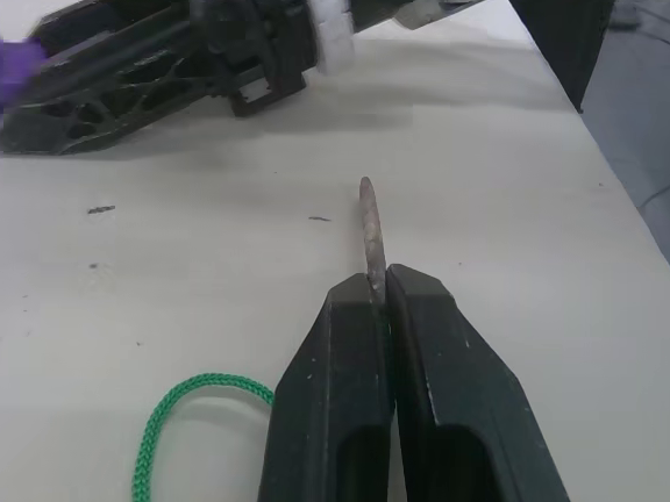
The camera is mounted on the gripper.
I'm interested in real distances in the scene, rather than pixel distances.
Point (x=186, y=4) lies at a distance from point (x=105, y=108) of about 40 millimeters.
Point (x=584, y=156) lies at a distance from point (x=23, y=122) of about 187 millimeters.
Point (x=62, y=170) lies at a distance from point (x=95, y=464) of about 94 millimeters.
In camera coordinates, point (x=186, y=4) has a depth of 133 millimeters.
